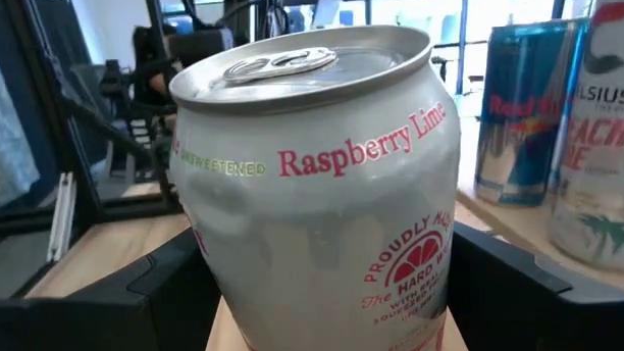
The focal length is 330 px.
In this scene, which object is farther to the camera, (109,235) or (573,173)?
(109,235)

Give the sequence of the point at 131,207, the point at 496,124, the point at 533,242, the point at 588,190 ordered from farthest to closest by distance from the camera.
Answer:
the point at 131,207
the point at 496,124
the point at 533,242
the point at 588,190

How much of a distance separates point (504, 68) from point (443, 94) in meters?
0.203

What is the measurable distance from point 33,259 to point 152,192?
232 mm

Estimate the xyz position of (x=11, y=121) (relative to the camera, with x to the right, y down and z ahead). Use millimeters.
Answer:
(-2362, -420, 2538)

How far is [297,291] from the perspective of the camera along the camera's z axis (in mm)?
64

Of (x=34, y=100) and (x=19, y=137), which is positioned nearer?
(x=34, y=100)

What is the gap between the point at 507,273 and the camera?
7.1 cm

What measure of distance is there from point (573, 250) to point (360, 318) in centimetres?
19.0

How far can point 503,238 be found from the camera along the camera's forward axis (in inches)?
9.19

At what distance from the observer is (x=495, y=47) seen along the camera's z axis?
9.10 inches

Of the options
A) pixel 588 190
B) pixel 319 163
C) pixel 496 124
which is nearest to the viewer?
pixel 319 163

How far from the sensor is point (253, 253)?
60mm

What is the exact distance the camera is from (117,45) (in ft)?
10.590

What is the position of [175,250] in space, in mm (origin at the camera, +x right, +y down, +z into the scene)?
(-32, 18, 77)

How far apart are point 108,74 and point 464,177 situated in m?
1.881

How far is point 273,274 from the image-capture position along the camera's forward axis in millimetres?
62

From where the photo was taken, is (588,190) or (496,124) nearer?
(588,190)

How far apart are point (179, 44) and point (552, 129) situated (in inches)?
12.60

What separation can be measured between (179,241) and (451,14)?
4922 mm

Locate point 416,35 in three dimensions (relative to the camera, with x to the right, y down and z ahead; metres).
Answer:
(0.022, -0.030, 0.072)

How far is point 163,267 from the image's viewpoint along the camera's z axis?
0.069m

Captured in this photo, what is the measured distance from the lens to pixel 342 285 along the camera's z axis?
0.062 m
